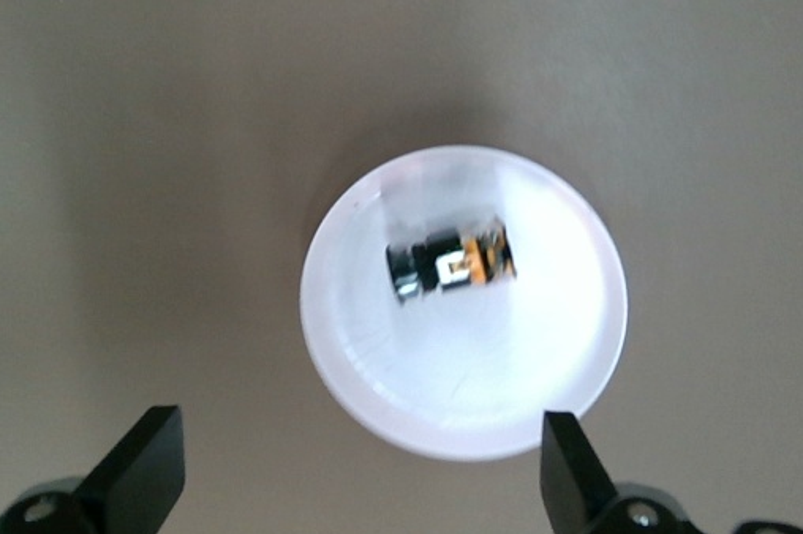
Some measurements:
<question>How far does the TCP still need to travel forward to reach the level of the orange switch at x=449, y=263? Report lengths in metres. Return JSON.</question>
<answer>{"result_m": 0.158}</answer>
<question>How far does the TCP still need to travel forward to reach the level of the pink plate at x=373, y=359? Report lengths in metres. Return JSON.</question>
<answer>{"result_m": 0.202}</answer>
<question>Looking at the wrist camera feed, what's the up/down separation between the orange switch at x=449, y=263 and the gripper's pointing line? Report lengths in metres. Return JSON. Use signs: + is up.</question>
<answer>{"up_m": 0.010}</answer>
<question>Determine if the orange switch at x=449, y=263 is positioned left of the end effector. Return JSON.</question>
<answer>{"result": false}</answer>
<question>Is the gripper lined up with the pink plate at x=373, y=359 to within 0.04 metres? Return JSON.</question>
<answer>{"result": false}</answer>
